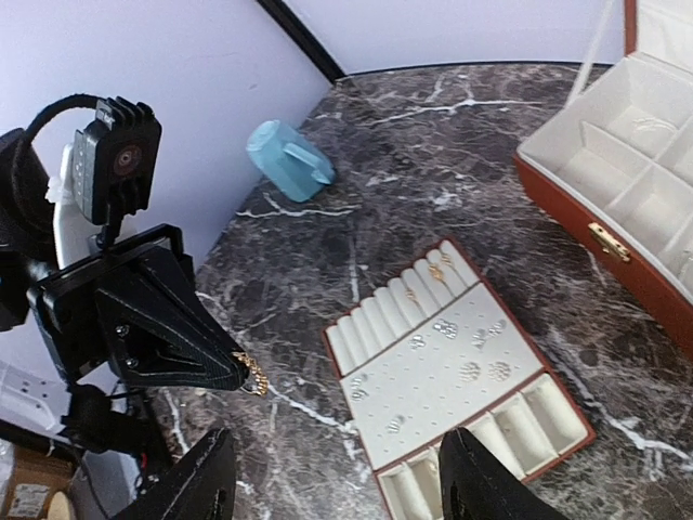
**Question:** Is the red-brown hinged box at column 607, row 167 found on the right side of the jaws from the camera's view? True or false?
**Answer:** True.

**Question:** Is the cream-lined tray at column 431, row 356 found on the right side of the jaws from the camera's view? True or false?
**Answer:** True.

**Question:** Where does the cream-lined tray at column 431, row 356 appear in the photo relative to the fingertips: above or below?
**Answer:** Above.

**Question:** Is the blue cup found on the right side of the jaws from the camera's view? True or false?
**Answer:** False.

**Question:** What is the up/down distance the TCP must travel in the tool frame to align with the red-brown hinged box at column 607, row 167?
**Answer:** Up by 4.8 cm.

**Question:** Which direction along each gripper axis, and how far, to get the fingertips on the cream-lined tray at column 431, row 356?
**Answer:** Right by 7.4 cm / down by 10.0 cm / forward by 15.7 cm.

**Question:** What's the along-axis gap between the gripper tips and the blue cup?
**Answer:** 43.6 cm.

